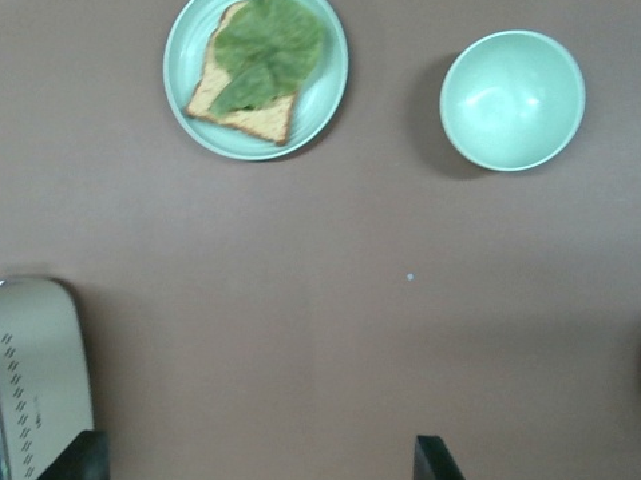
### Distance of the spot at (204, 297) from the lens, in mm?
approx. 601 mm

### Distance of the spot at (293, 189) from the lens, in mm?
approx. 590 mm

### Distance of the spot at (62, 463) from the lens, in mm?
approx. 122 mm

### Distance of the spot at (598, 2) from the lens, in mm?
approx. 566 mm

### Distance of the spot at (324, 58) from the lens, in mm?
approx. 573 mm

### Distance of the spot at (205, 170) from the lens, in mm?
approx. 595 mm

